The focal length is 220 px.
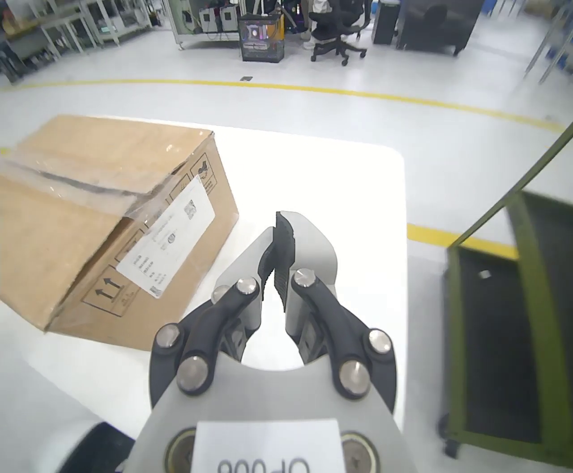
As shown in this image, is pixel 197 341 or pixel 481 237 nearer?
pixel 197 341

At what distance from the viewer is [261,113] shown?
1812mm

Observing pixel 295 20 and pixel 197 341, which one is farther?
pixel 295 20

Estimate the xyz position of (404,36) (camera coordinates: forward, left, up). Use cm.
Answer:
(252.8, -160.7, 247.0)

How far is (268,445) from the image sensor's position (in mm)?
43

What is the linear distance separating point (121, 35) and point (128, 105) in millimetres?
2921

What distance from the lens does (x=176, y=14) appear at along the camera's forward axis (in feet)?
8.957

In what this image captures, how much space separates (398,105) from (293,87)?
100.4 centimetres

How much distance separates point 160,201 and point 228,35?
3.675 m

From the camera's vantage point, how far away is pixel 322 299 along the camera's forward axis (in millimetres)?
79

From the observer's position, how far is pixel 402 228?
0.348 m

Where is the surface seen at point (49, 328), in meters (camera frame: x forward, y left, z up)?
(0.137, 0.161, -0.070)

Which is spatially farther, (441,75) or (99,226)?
(441,75)

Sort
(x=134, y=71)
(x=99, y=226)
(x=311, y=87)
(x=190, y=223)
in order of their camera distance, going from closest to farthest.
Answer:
(x=99, y=226) < (x=190, y=223) < (x=311, y=87) < (x=134, y=71)

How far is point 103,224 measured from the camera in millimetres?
175

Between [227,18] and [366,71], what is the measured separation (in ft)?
6.401

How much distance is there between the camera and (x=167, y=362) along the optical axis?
0.062 meters

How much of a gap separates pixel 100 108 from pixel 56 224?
2816 millimetres

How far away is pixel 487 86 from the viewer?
2.003 m

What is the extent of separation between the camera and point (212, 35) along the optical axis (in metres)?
2.792

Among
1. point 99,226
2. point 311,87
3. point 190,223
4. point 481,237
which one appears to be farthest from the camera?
point 311,87

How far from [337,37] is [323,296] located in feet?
10.829

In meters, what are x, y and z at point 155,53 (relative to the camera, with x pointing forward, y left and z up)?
(2.996, 1.837, 2.584)
